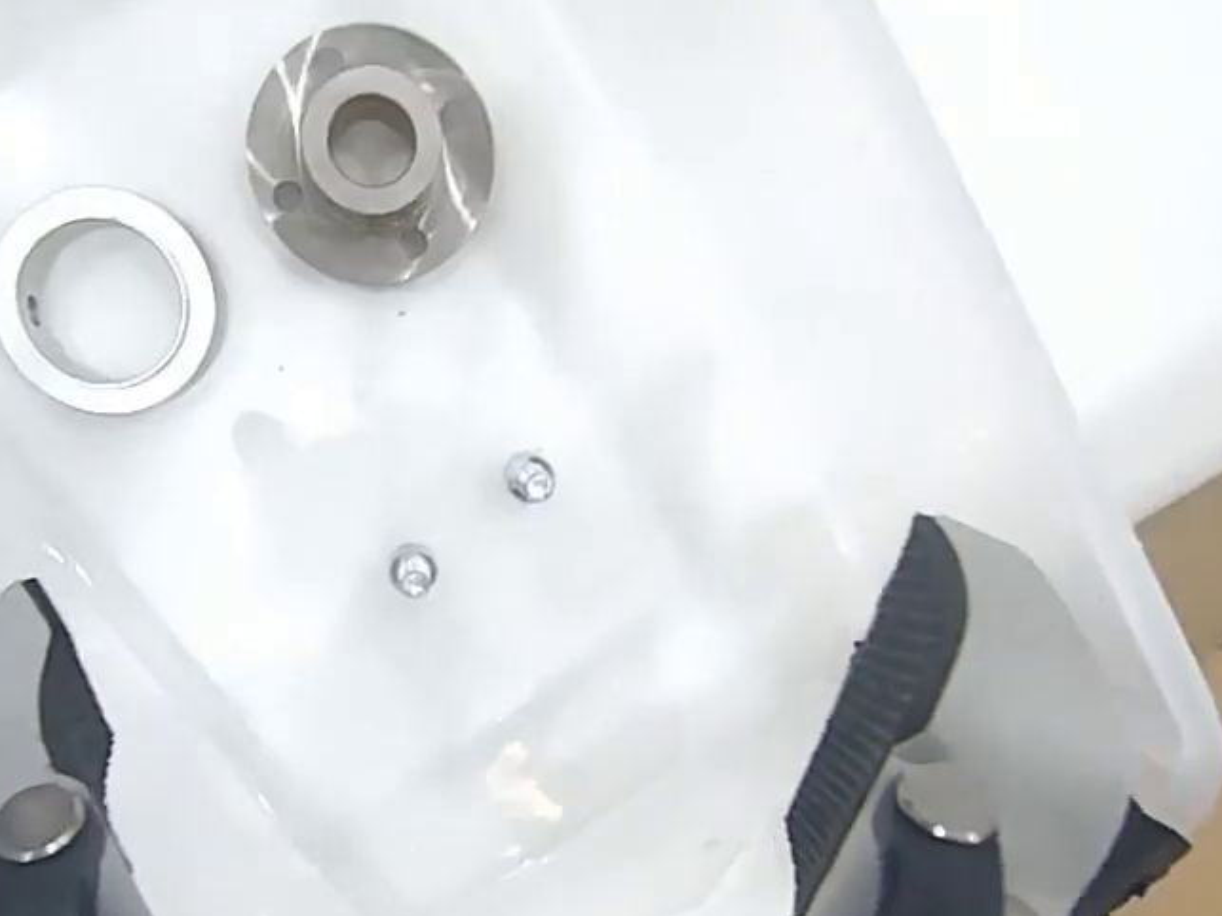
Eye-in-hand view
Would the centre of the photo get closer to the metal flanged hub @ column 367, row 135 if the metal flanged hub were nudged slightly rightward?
yes
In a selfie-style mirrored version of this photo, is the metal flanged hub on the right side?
yes
